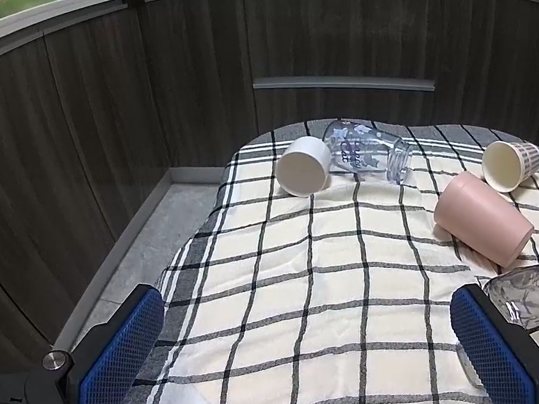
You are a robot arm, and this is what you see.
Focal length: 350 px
To wedge a folded napkin into the gap between the paper cup at (x=508, y=163) and the white cup at (x=303, y=168), which side of the paper cup at (x=508, y=163) should it go against, from the camera's view: left or right?
Left.

Camera's view: is leftward or rightward the way to push the white cup at (x=303, y=168) so it ends up touching the paper cup at (x=508, y=163)?
Rightward.

After a horizontal flip of this frame, like a selfie preview, where would the pink cup at (x=470, y=209) appear: right or left?
Left.

